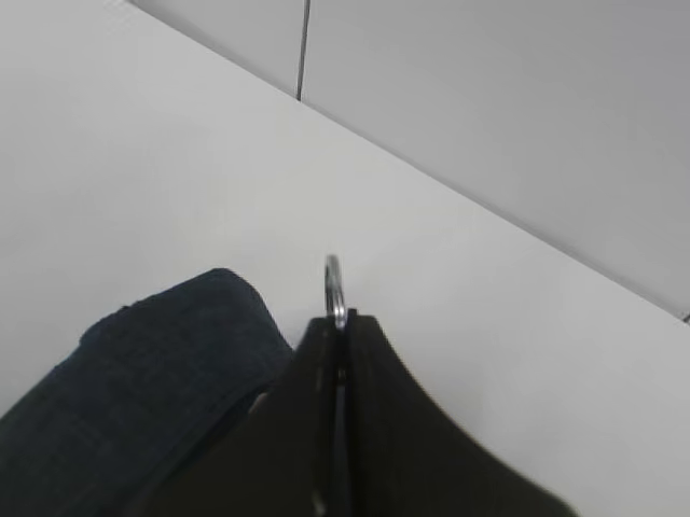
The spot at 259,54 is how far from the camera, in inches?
21.1 in.
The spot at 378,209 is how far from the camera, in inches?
18.3 in.
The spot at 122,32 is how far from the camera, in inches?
22.3 in.
